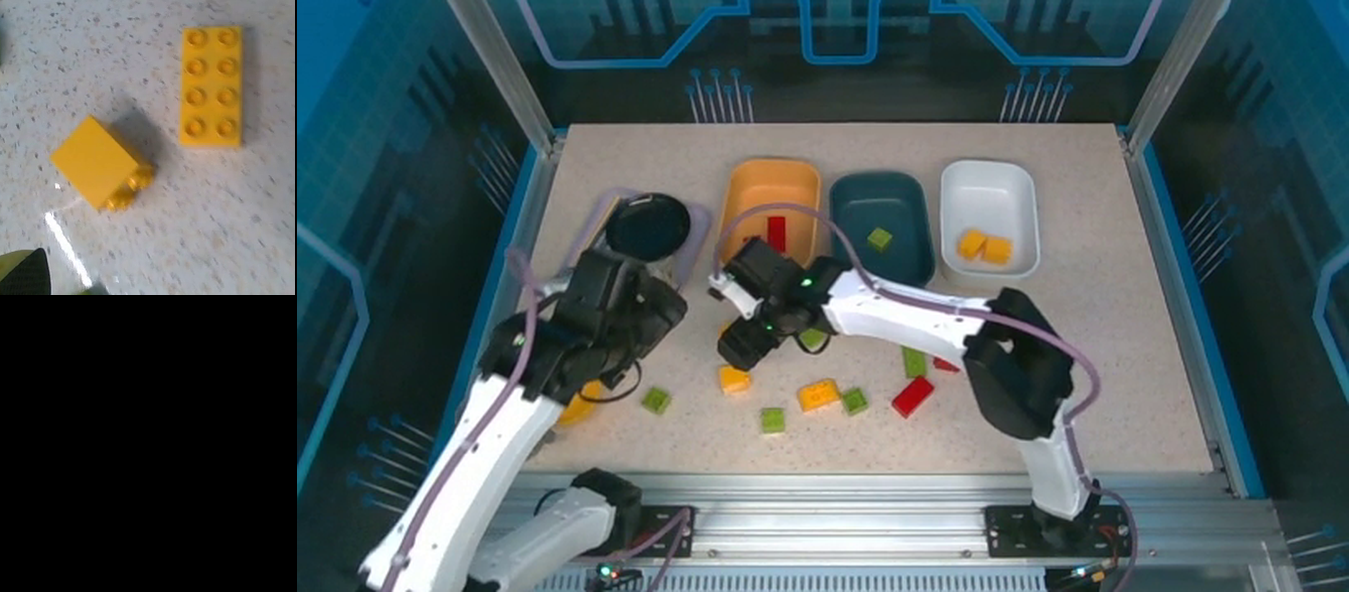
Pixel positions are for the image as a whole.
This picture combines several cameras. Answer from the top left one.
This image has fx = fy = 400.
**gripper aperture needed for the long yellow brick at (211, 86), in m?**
0.032 meters.

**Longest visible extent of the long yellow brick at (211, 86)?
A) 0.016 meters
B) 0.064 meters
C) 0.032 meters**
B

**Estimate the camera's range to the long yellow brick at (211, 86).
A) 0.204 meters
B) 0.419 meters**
A

